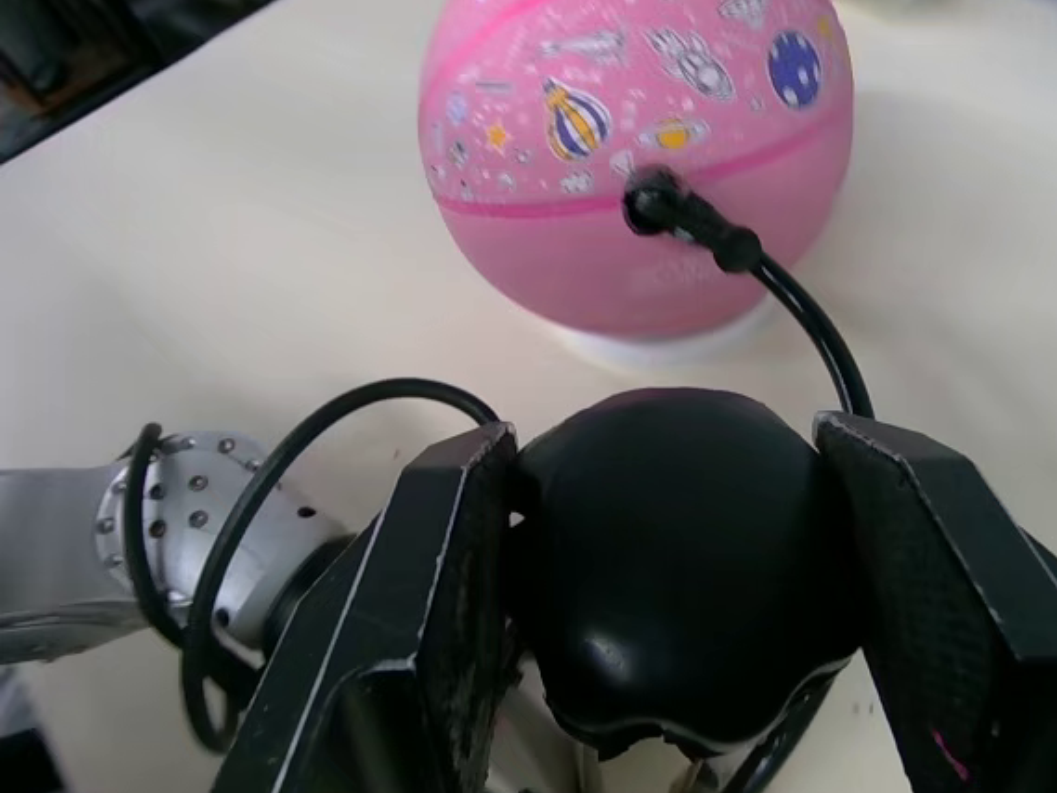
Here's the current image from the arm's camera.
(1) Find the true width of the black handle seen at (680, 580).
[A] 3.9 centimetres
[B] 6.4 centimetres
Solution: A
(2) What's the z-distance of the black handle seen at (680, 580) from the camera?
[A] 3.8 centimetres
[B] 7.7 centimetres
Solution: B
